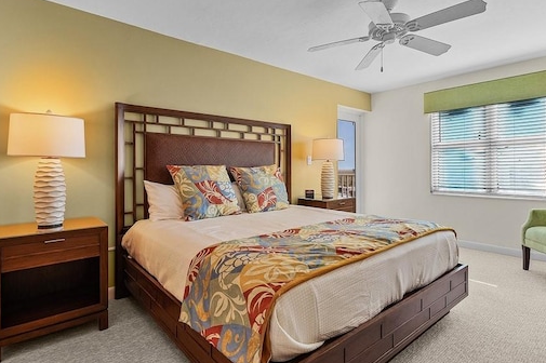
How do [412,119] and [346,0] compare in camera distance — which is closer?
[346,0]

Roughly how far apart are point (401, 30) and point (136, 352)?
3.01 metres

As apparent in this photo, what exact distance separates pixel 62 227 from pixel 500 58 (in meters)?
4.95

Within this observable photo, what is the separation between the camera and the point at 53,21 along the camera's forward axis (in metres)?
2.63

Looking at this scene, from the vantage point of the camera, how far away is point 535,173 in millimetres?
3916

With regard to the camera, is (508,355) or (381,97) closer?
(508,355)

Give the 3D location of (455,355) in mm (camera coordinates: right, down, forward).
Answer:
(1160, 1103, 2029)

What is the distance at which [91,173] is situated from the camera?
2858 millimetres

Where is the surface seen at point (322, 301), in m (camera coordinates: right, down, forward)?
(0.23, 0.55, 1.48)

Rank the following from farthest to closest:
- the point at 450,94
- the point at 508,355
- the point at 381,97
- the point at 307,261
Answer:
the point at 381,97, the point at 450,94, the point at 508,355, the point at 307,261

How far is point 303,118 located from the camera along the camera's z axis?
4.65 m

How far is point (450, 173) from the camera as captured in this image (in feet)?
15.6

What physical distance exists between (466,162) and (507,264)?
4.89ft

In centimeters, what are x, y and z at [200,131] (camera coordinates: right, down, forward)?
(-82, -58, 358)

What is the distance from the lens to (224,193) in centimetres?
310

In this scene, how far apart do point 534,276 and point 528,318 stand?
3.90ft

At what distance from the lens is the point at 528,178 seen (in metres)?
3.99

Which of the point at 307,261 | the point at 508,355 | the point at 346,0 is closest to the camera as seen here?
the point at 307,261

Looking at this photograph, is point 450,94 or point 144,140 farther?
point 450,94

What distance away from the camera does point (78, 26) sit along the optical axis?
2748 mm

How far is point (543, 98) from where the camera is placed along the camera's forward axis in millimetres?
3784

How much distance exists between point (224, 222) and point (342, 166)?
10.9 feet

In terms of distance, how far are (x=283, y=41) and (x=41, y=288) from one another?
3174 millimetres
